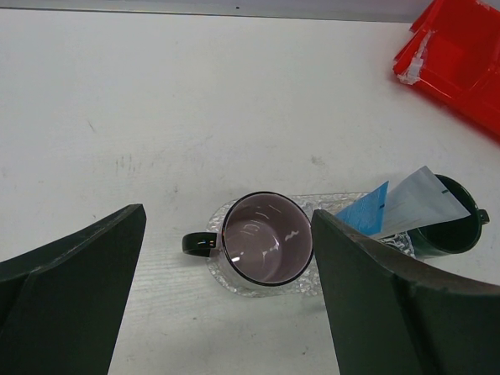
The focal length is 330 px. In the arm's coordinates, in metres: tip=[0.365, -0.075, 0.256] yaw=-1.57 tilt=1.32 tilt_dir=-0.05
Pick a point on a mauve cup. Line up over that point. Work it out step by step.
Mauve cup: pixel (262, 244)
Where the gripper would land: (192, 280)
Error right in the image ≈ 0.077 m
Error up in the image ≈ 0.041 m
Image right, in the arm's axes = (cos(yaw), sin(yaw)) = (cos(-1.57), sin(-1.57)) = (0.001, -1.000)
Image up, in the arm's axes = (-sin(yaw), cos(yaw)) = (1.000, 0.001)
Move = error right × image right + error up × image up = 0.077 × (0.001, -1.000) + 0.041 × (1.000, 0.001) = (0.041, -0.077) m
Target = tip + move = (0.365, -0.075) + (0.041, -0.077) = (0.406, -0.152) m
Length of the move = √(0.041² + (-0.077)²) = 0.087 m
Lined up before moving (within 0.02 m)? 0.087 ≥ 0.02, so no
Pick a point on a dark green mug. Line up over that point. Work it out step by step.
Dark green mug: pixel (455, 236)
Where the gripper would land: (192, 280)
Error right in the image ≈ 0.294 m
Error up in the image ≈ 0.051 m
Image right, in the arm's axes = (cos(yaw), sin(yaw)) = (cos(-1.57), sin(-1.57)) = (0.001, -1.000)
Image up, in the arm's axes = (-sin(yaw), cos(yaw)) = (1.000, 0.001)
Move = error right × image right + error up × image up = 0.294 × (0.001, -1.000) + 0.051 × (1.000, 0.001) = (0.051, -0.294) m
Target = tip + move = (0.365, -0.075) + (0.051, -0.294) = (0.416, -0.369) m
Length of the move = √(0.051² + (-0.294)²) = 0.298 m
Lined up before moving (within 0.02 m)? 0.298 ≥ 0.02, so no
